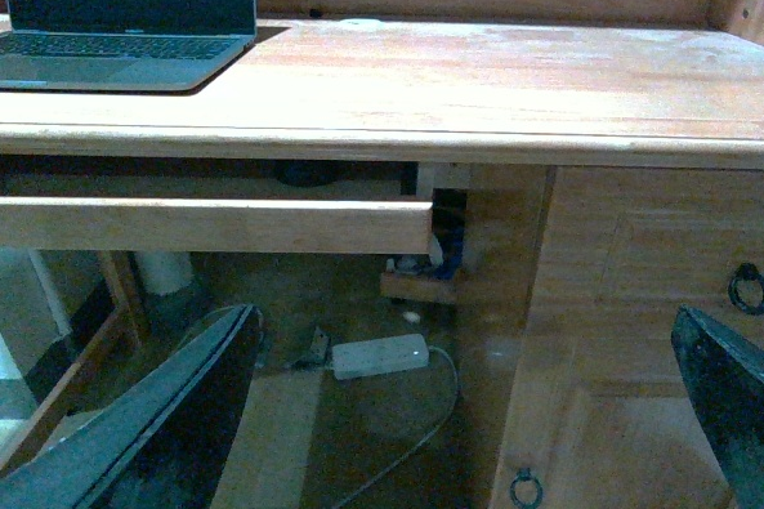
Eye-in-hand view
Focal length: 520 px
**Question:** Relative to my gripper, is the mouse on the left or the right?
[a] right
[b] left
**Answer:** b

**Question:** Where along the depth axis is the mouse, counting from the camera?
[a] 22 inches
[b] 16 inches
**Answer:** b

